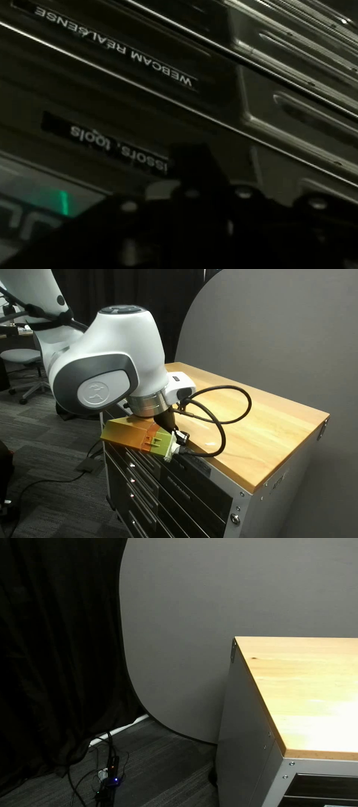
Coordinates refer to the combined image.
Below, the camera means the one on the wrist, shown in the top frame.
Which of the surface at (325, 48) or the label seen at (107, 143) is the shorter distance from the camera?
the label seen at (107, 143)
What's the depth to the surface at (152, 44)?
23.9 cm
Depth reading at the surface at (257, 67)?
28.8 cm
Distance of the label seen at (107, 143) relative to the surface at (344, 19)?
37.1 cm
Compare the surface at (43, 82) with the surface at (326, 203): which one is closer to the camera?
the surface at (326, 203)
Let me check the distance from the surface at (152, 44) to the surface at (59, 113).
9.0 cm
Estimate depth: the surface at (59, 113).
16.6 cm
